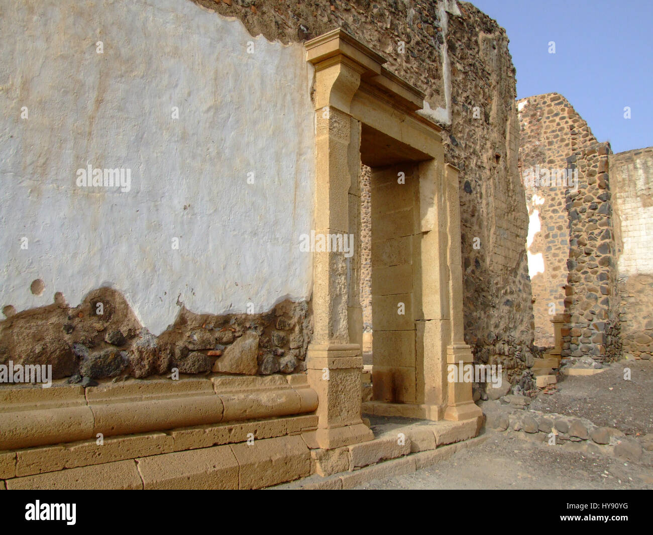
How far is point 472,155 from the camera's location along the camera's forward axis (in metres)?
6.86

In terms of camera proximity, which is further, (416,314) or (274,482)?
(416,314)

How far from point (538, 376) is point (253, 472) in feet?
23.5

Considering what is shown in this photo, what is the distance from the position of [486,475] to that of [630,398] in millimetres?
4476

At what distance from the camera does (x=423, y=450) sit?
14.7ft

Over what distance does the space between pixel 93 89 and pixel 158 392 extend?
6.01ft

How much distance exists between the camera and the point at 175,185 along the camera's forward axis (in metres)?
3.37

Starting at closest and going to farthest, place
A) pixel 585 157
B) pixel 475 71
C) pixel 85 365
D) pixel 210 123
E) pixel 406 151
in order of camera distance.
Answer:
1. pixel 85 365
2. pixel 210 123
3. pixel 406 151
4. pixel 475 71
5. pixel 585 157

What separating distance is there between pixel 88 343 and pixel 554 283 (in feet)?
45.8

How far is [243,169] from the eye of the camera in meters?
3.77

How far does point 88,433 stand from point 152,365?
54 centimetres

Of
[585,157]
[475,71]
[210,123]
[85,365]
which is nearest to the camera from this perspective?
[85,365]

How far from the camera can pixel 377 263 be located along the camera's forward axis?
19.2 ft

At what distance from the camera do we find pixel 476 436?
5.23 meters

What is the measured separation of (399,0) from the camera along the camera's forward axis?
5.90 meters

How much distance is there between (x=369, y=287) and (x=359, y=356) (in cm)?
1110

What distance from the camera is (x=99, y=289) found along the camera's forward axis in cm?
297

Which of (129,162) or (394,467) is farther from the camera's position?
(394,467)

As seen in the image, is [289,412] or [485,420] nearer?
[289,412]

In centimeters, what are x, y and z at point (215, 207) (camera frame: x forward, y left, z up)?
(358, 77, 42)

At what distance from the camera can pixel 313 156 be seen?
4.23 meters

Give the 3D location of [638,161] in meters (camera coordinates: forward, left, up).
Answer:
(11.10, -6.70, 2.28)

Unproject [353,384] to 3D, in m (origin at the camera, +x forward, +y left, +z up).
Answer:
(3.99, -0.21, -0.90)
